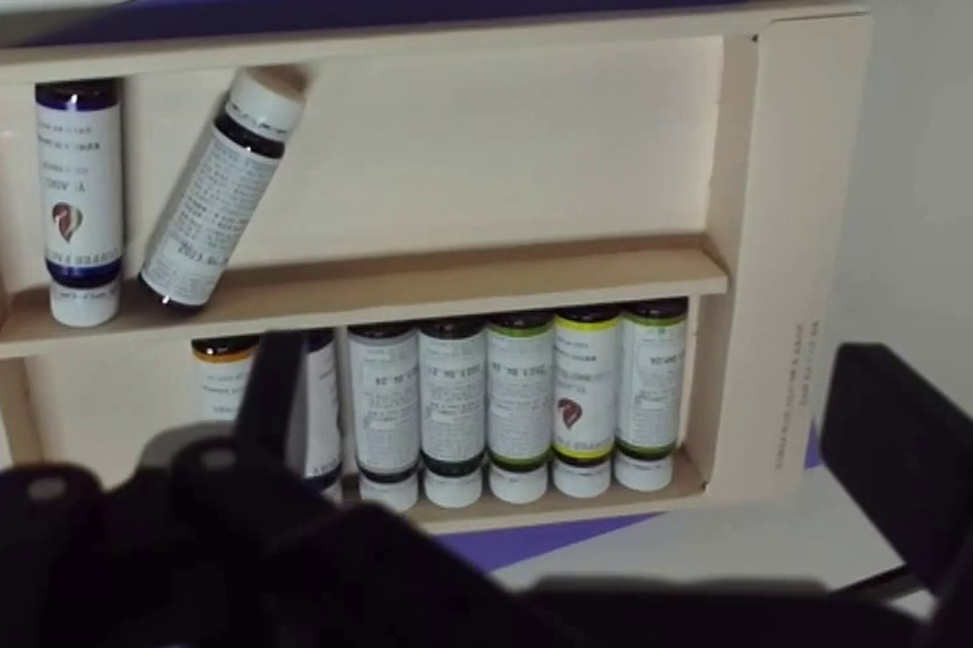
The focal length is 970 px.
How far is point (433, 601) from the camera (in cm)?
8.5
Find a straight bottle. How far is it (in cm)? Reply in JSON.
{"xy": [82, 178], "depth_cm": 28.6}
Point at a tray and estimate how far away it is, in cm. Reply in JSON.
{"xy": [788, 245], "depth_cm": 32.1}
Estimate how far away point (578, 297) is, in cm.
32.4
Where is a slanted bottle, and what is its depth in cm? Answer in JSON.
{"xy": [221, 191], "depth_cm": 29.7}
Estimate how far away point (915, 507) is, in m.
0.133
